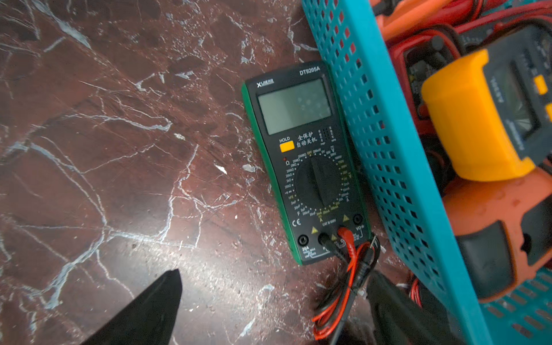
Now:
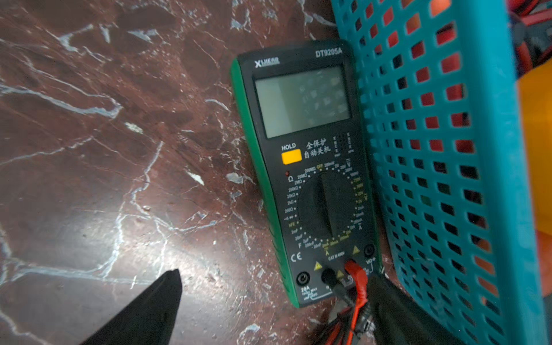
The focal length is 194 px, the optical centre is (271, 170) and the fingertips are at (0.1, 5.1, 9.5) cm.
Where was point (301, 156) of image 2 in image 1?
[294, 146]
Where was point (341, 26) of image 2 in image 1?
[321, 50]
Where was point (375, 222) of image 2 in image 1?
[361, 197]
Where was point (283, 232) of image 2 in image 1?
[285, 203]
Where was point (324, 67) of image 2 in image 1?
[308, 81]
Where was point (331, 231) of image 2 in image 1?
[322, 202]
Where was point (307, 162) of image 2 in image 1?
[299, 150]
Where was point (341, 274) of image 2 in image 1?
[335, 238]
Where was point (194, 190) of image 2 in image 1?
[220, 177]
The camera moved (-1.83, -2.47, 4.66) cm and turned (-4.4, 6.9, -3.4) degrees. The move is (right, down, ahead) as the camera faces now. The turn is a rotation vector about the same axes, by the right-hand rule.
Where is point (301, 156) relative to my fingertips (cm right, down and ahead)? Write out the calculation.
Match in image 1: (294, 146)
Lens distortion: small
Without the rotation = (294, 146) rotated by (4.4, -6.9, 3.4) degrees = (273, 132)
Shift in x = 273 - 301 = -28 px
Pixels from centre = 273 - 271 = 2 px
Depth = (focal length * move right - pixels from centre * move ahead) / shift = (194 * (-1.83) - 2 * 4.66) / (-28) = (-355.02 - 9.32) / (-28) = -364.34 / (-28) = 13.0 cm
Right of the camera: about 2.1 cm
Down from the camera: about -0.8 cm
From the fingertips = (right, down, depth) - fingertips = (2.1, -0.8, 13.0) - (0.1, 5.1, 9.5) = (2.0, -5.9, 3.5) cm
Is that point where the fingertips would close? no
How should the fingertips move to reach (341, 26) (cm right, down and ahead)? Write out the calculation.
Match in image 1: (321, 50)
Lens distortion: small
Without the rotation = (321, 50) rotated by (4.4, -6.9, 3.4) degrees = (306, 35)
Shift in x = 306 - 341 = -35 px
Pixels from centre = 306 - 271 = 35 px
Depth = (focal length * move right - pixels from centre * move ahead) / shift = (194 * (-1.83) - 35 * 4.66) / (-35) = (-355.02 - 163.1) / (-35) = -518.12 / (-35) = 14.8 cm
Right of the camera: about 5.4 cm
Down from the camera: about -10.2 cm
From the fingertips = (right, down, depth) - fingertips = (5.4, -10.2, 14.8) - (0.1, 5.1, 9.5) = (5.3, -15.3, 5.3) cm
Is that point where the fingertips would close? no
